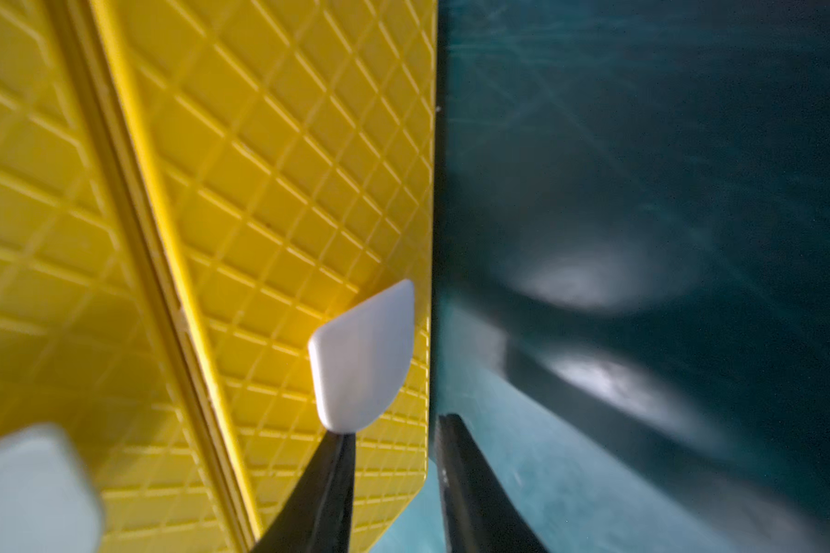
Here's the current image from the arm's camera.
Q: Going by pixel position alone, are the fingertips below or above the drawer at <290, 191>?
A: The fingertips appear below the drawer at <290, 191> in the picture.
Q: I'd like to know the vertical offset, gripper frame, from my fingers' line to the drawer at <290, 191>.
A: Roughly 70 millimetres up.
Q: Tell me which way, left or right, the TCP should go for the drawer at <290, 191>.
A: left
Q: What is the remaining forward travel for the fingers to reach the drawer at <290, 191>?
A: 9 millimetres along the approach axis.
